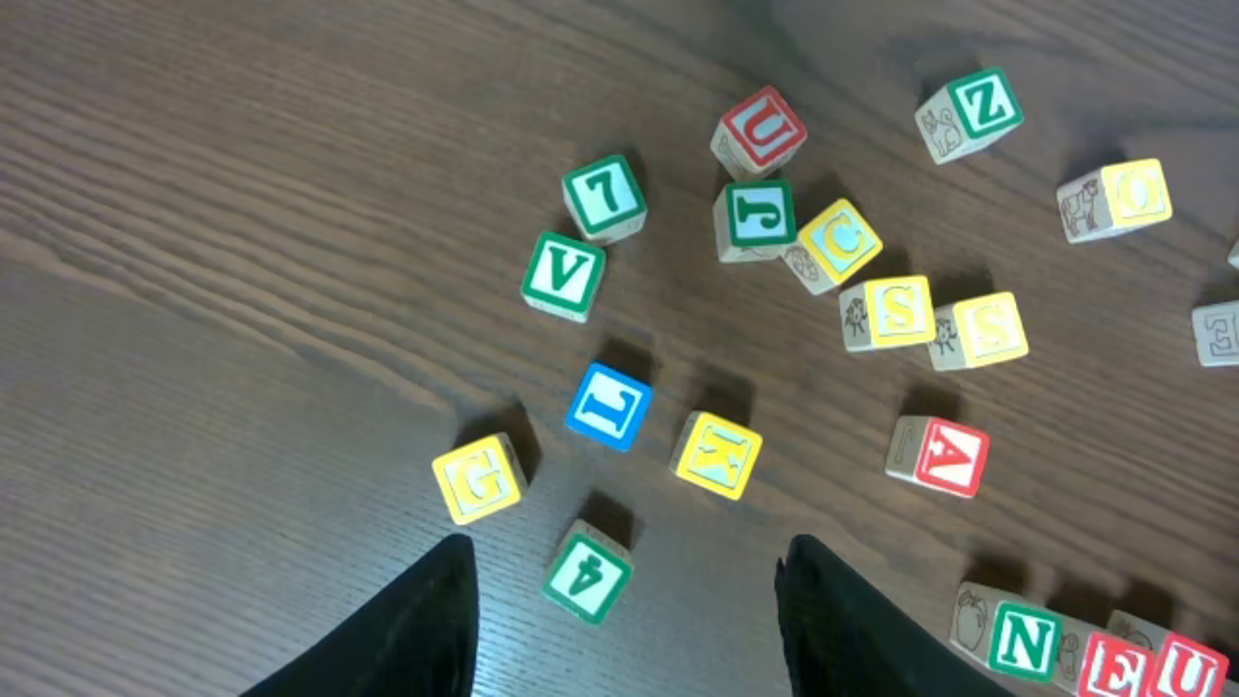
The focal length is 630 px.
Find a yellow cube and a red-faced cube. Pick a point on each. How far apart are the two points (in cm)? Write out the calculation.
Yellow cube: at (479, 475), depth ≈ 26.5 cm
Red-faced cube: at (1116, 668), depth ≈ 27.1 cm
Gap in the image plane ≈ 28.8 cm
Depth gap = 27.1 - 26.5 = 0.6 cm
Distance = sqrt(gap in the image plane^2 + depth gap^2) = sqrt(28.8^2 + 0.6^2) = 28.8 cm
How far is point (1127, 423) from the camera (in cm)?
31.2
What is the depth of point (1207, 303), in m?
0.320
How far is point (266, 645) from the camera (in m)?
0.284
